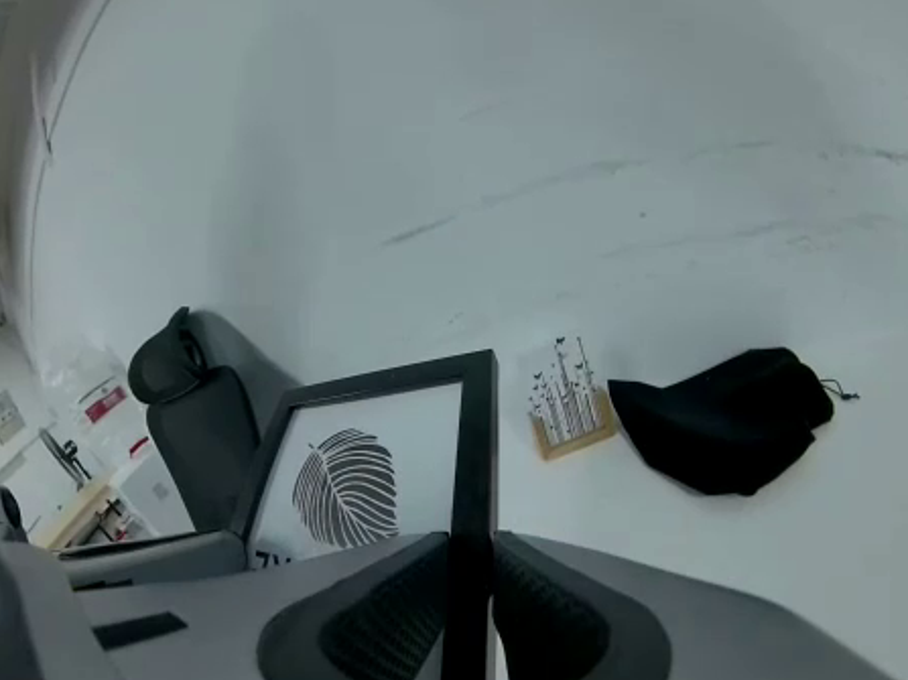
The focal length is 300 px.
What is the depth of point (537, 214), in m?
0.35
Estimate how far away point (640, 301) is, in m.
0.37
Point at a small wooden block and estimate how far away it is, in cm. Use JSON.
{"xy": [571, 411], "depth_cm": 38.3}
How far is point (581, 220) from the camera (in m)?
0.34
